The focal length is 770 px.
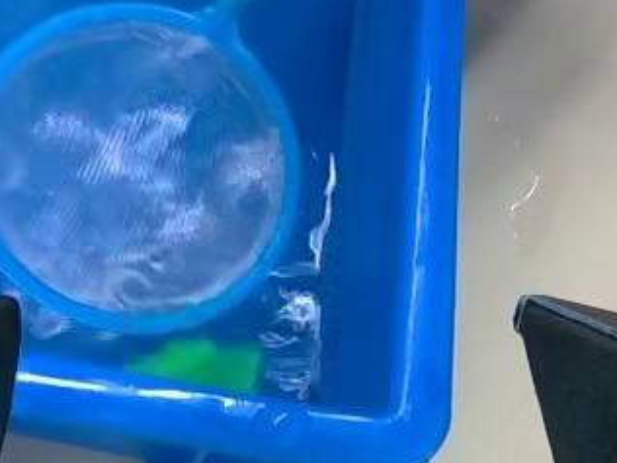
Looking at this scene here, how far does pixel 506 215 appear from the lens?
246 mm

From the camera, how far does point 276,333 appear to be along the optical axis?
184 millimetres

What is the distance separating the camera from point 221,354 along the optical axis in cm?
17.9

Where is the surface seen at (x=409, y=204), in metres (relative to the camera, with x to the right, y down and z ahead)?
(0.019, -0.005, 0.150)

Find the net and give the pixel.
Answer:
(131, 170)

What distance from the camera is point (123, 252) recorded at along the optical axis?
167 millimetres

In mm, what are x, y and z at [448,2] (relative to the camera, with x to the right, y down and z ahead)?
(30, -49, 174)

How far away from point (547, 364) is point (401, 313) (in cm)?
4.5

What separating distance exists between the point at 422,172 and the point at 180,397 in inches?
2.55

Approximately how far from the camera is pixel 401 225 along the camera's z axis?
14.9 cm

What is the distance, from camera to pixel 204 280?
0.558ft

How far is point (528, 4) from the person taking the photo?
0.997 feet

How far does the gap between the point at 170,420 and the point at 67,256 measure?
0.06 meters

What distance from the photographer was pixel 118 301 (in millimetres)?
165
